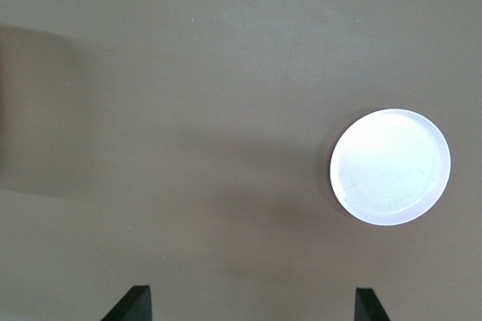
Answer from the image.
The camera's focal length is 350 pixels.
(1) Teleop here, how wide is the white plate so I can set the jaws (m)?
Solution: 0.186m
